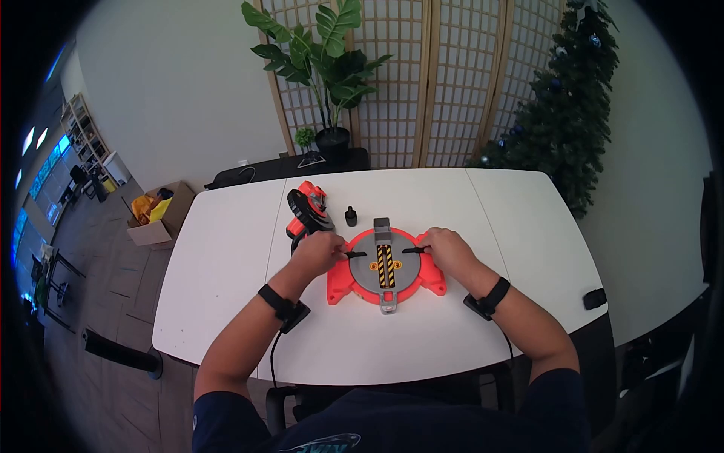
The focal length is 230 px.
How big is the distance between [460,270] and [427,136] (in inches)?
42.78

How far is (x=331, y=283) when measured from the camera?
0.471 m

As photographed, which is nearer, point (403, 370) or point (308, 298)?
point (403, 370)

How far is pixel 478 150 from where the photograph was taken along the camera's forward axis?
4.219ft

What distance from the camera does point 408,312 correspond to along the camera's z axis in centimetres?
46.4

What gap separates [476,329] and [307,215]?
1.495 ft

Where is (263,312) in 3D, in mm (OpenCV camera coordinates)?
(-162, 127, 319)

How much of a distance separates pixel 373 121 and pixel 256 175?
2.423ft

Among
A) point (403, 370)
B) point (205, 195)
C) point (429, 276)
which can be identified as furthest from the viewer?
point (205, 195)

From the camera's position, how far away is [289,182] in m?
0.710

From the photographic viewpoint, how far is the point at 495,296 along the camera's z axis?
0.334 metres

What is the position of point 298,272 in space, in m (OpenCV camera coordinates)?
(-0.114, 0.071, 0.369)

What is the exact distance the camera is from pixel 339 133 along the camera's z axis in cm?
109.0

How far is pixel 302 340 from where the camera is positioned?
17.15 inches

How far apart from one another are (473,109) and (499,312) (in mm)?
1226

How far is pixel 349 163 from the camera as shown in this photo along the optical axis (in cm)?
123.3

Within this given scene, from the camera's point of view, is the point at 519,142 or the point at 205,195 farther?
the point at 519,142

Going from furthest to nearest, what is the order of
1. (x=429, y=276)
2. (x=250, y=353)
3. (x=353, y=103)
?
(x=353, y=103) → (x=429, y=276) → (x=250, y=353)

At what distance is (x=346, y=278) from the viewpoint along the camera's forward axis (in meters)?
0.471

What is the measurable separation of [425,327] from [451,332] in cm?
6.0

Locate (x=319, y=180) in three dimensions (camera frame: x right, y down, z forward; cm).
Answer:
(-14.6, -15.4, 69.2)

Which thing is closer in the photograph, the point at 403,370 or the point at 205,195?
the point at 403,370

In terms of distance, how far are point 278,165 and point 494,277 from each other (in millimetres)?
1295
